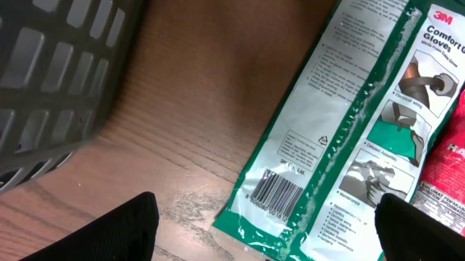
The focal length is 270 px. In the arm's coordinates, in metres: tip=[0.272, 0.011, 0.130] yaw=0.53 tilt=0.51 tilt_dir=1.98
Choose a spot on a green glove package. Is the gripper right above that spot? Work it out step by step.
Green glove package: pixel (416, 22)
Where the gripper would land: (251, 163)
Offset right in the image ≈ 0.136 m
Offset up in the image ≈ 0.119 m
Image right, in the arm's axes = (cos(yaw), sin(yaw)) = (cos(0.53), sin(0.53)) = (0.863, 0.506)
Image up, in the arm's axes = (-sin(yaw), cos(yaw)) = (-0.506, 0.863)
Move = offset right × image right + offset up × image up = 0.136 × (0.863, 0.506) + 0.119 × (-0.506, 0.863) = (0.057, 0.172) m
Goal = tip + move = (0.272, 0.011) + (0.057, 0.172) = (0.329, 0.183) m
Length of the move = √(0.057² + 0.172²) = 0.181 m
Lined up (within 0.02 m)? 0.181 ≥ 0.02, so no
